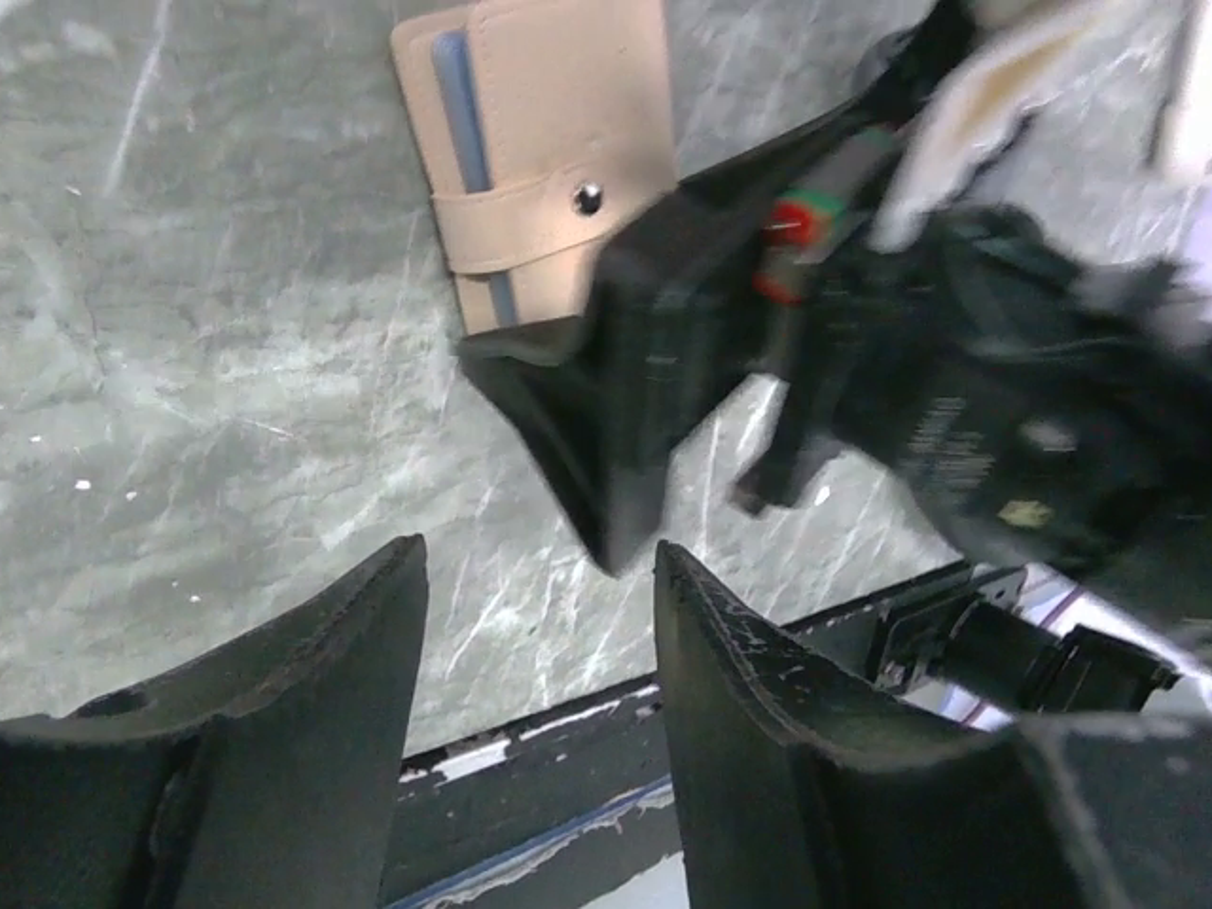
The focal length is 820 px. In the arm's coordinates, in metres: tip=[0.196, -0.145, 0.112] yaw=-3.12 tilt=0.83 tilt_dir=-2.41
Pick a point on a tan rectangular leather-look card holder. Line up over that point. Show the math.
Tan rectangular leather-look card holder: at (565, 55)
Where the gripper would land: (306, 407)
Error right in the picture ~ 0.075 m
Error up in the picture ~ 0.090 m
Picture right, in the arm's axes = (cos(yaw), sin(yaw)) = (cos(-3.12), sin(-3.12)) = (-1.000, -0.022)
Picture up, in the arm's axes = (-sin(yaw), cos(yaw)) = (0.022, -1.000)
Move = error right * picture right + error up * picture up = 0.075 * (-1.000, -0.022) + 0.090 * (0.022, -1.000) = (-0.073, -0.092) m
Goal = tip + move = (0.196, -0.145) + (-0.073, -0.092) = (0.123, -0.237) m
Length of the move = sqrt((-0.073)**2 + (-0.092)**2) = 0.117 m
Lined up before moving (within 0.02 m)? 0.117 >= 0.02, so no
